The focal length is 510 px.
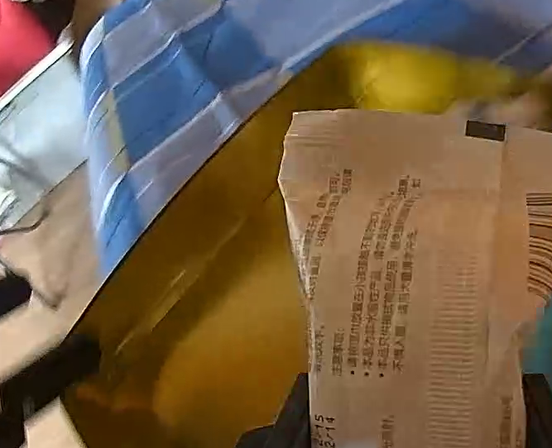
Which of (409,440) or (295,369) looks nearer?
(409,440)

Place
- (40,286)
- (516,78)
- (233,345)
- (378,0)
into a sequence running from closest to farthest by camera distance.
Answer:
(516,78) → (233,345) → (378,0) → (40,286)

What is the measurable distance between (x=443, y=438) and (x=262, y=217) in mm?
240

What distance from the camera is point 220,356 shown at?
0.277m

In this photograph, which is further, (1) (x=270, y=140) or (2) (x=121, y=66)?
(2) (x=121, y=66)

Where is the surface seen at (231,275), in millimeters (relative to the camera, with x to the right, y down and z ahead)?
(-27, 30, 305)

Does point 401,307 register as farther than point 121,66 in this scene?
No

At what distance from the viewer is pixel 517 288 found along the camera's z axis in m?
0.094

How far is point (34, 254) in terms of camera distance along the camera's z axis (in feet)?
4.497

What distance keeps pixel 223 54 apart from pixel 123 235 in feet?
0.643

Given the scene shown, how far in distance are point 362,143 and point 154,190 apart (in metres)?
0.289

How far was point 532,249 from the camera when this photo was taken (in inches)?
3.83

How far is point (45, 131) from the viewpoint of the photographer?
1399mm

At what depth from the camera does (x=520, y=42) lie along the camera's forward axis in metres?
0.317

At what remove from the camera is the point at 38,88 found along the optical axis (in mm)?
1314

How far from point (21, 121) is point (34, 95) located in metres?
0.087

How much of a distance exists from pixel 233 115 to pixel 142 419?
0.763 ft

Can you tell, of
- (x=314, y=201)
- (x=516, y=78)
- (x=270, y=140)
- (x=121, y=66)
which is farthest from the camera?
(x=121, y=66)

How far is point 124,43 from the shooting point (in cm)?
60.8

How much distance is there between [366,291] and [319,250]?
0.014 m

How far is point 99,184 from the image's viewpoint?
1.488ft

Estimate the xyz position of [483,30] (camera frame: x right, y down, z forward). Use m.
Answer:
(0.148, -0.148, 0.339)

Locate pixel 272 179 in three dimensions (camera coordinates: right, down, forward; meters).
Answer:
(-0.003, -0.028, 0.327)
